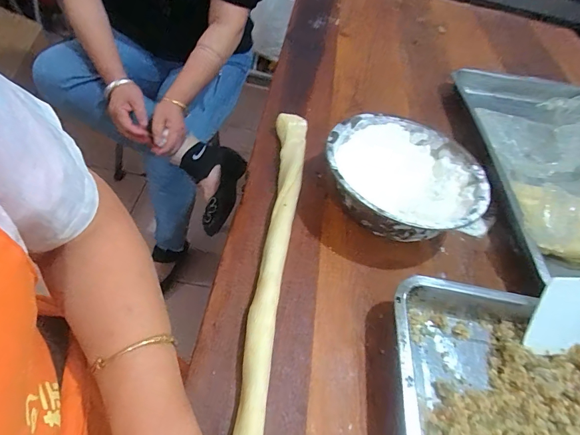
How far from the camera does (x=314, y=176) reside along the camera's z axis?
0.593 m

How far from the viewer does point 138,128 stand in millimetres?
715

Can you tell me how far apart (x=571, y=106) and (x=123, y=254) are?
35.38 inches

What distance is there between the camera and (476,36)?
1.203 meters

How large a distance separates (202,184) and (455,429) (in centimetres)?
63.1

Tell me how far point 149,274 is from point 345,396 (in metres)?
0.230

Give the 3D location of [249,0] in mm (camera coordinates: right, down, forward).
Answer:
(-88, -470, 822)

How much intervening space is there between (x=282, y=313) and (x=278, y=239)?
0.092 metres

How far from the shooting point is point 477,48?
4.014 ft

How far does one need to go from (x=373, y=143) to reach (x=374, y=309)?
0.248 metres

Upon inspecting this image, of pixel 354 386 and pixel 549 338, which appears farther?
pixel 549 338

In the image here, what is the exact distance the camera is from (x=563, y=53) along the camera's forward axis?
1.096 meters

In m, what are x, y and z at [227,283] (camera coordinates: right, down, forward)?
(-0.073, 0.076, 0.441)

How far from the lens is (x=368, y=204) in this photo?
461mm

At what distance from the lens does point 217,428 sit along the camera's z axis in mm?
343

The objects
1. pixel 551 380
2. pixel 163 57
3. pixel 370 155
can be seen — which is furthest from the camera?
pixel 163 57

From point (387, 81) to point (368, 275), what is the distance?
1.045 meters

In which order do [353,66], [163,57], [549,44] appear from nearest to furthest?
1. [163,57]
2. [549,44]
3. [353,66]

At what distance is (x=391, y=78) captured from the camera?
4.307 feet

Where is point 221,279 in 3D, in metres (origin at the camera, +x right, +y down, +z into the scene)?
(-0.080, 0.072, 0.444)

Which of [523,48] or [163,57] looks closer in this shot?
[163,57]

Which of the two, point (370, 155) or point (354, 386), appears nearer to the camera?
point (354, 386)

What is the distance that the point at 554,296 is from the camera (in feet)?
1.402
